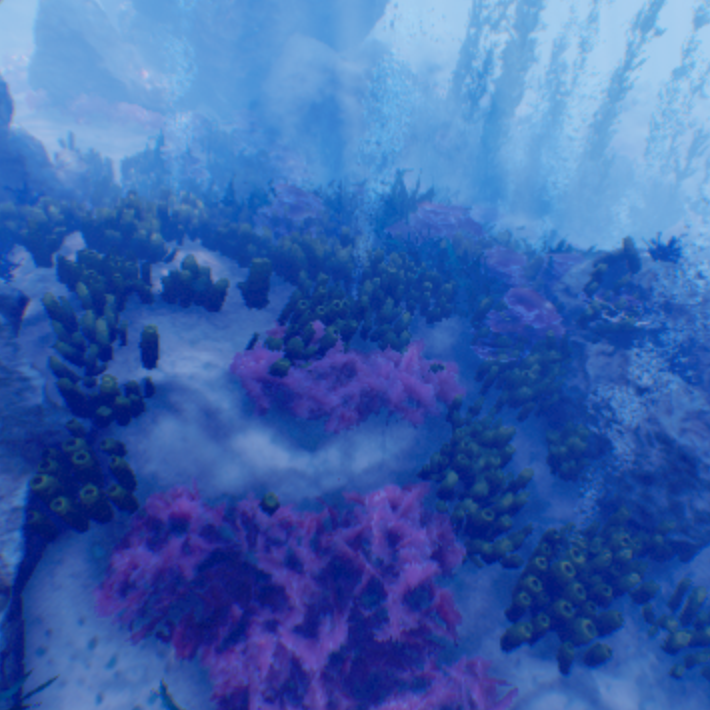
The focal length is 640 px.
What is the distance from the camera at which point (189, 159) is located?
667 inches

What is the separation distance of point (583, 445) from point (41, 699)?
612 cm

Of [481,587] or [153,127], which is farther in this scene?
[153,127]

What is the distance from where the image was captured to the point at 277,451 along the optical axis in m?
7.48

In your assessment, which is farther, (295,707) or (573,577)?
(573,577)

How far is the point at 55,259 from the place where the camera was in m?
9.03

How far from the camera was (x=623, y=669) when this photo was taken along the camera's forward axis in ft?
22.1

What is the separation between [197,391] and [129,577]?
2.18m

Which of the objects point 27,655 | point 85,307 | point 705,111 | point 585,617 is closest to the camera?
point 27,655

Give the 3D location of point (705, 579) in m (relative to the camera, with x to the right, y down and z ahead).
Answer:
(4.15, 2.62, 7.39)

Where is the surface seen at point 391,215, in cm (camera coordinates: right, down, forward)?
(77, -282, 1257)

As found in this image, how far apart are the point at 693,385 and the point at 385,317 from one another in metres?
4.22

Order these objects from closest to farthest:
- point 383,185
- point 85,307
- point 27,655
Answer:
point 27,655 → point 85,307 → point 383,185

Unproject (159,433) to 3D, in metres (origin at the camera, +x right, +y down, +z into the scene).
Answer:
(-2.02, 0.79, 7.03)

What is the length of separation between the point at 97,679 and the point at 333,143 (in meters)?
18.4

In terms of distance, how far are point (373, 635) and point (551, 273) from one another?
7131 mm

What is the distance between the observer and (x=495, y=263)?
410 inches

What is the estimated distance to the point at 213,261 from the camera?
10258 mm

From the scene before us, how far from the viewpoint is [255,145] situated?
20.5 m

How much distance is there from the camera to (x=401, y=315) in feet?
29.2

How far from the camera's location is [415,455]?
26.2ft

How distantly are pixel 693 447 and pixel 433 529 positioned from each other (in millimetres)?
3129

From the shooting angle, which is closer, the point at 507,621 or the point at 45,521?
the point at 45,521
